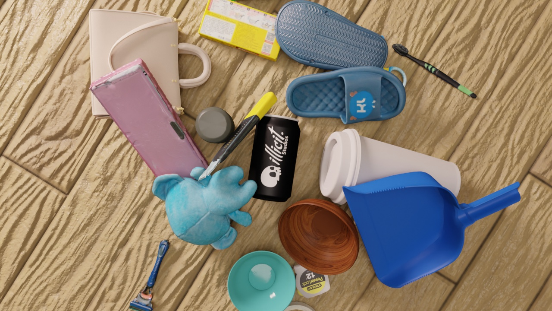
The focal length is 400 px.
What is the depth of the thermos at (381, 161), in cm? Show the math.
Opposite edges: (318, 180), (459, 170)
Actual size parallel to the image plane ≈ 24.7 cm
Size in pixels = √((459 − 318)² + (180 − 170)²) = 141 px
Depth = focal length × actual size / size in pixels = 400 × 24.7 / 141 = 70.1 cm
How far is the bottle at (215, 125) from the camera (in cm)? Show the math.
Opposite edges: (195, 125), (234, 125)
Actual size parallel to the image plane ≈ 6.9 cm
Size in pixels = 234 − 195 = 39 px
Depth = focal length × actual size / size in pixels = 400 × 6.9 / 39 = 70.8 cm
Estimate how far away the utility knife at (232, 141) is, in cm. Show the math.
Opposite edges: (274, 93), (198, 180)
Actual size parallel to the image plane ≈ 19.0 cm
Size in pixels = √((274 − 198)² + (180 − 93)²) = 116 px
Depth = focal length × actual size / size in pixels = 400 × 19.0 / 116 = 65.5 cm
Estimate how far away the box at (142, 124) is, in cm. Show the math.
Opposite edges: (118, 68), (187, 177)
Actual size parallel to the image plane ≈ 21.6 cm
Size in pixels = √((187 − 118)² + (177 − 68)²) = 129 px
Depth = focal length × actual size / size in pixels = 400 × 21.6 / 129 = 67.0 cm
